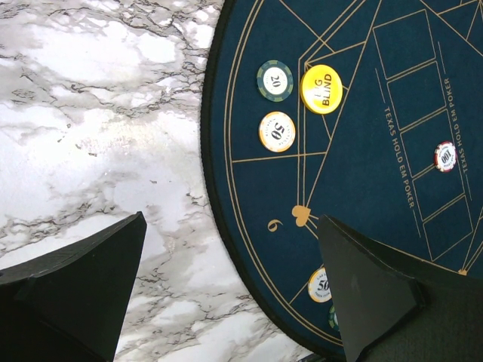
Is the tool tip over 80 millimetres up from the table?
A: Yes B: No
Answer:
A
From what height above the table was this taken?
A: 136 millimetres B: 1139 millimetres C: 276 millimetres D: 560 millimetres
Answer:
C
